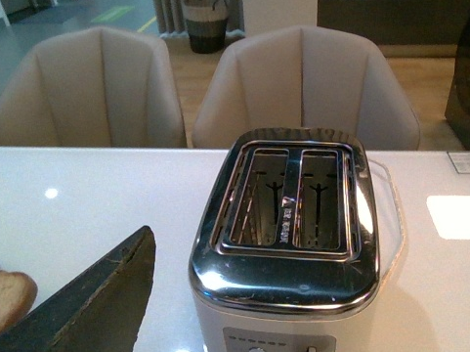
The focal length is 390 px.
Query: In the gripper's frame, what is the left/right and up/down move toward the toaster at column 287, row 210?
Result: Go 0.4 cm left and 14.6 cm down.
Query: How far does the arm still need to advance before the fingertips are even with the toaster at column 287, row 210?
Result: 19.8 cm or so.
